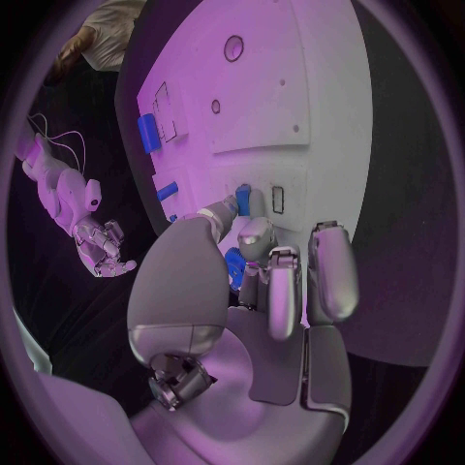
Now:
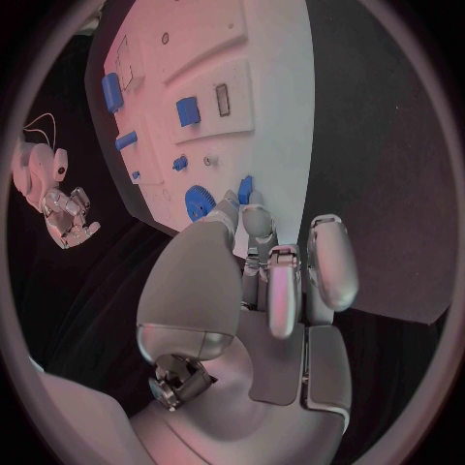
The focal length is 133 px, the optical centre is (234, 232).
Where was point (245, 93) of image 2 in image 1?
[300, 202]
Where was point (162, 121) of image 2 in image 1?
[207, 185]
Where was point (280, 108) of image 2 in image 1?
[328, 220]
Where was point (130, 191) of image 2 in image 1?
[160, 220]
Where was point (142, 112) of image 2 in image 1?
[184, 167]
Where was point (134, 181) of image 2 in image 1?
[168, 219]
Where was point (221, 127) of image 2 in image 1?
[272, 220]
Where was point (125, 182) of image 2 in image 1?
[156, 211]
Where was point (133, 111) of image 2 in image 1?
[172, 160]
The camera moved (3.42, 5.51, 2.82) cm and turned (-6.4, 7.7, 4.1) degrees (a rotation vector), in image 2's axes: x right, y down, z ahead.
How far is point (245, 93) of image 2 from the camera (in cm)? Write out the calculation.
Match in image 1: (300, 202)
Lens distortion: too large to triangulate
Depth by eye ~ 8.9 cm
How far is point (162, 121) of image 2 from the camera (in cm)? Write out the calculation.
Match in image 1: (207, 185)
Lens distortion: too large to triangulate
Depth by eye ~ 15.0 cm
